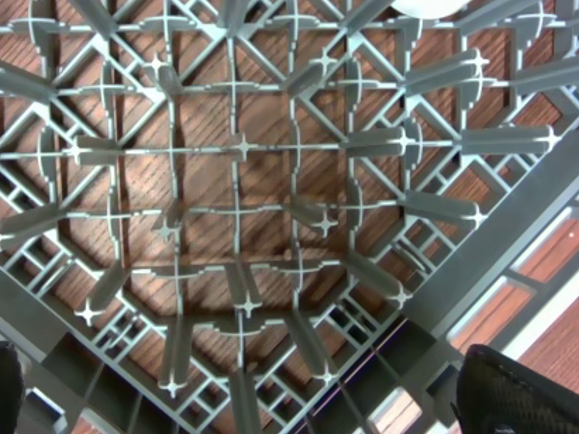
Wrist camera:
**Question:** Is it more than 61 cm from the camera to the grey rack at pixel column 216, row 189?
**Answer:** nope

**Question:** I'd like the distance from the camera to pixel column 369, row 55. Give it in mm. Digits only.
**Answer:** 287

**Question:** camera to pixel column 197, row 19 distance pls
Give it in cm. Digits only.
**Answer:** 27.0

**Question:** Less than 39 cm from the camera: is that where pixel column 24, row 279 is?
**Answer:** yep

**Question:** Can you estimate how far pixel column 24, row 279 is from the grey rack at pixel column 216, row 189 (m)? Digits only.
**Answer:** 0.133

